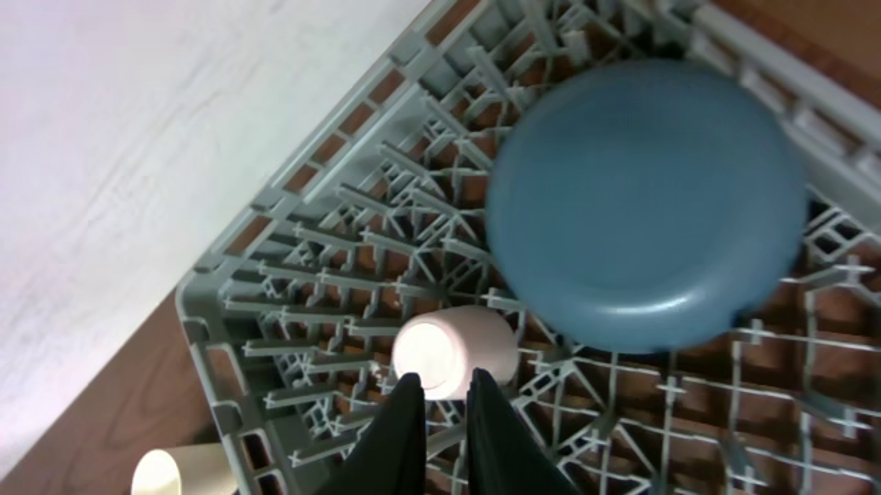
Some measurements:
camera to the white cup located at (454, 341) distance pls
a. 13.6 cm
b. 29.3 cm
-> b. 29.3 cm
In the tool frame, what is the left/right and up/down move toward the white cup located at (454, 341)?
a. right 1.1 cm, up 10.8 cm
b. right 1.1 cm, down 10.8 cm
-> b. right 1.1 cm, down 10.8 cm
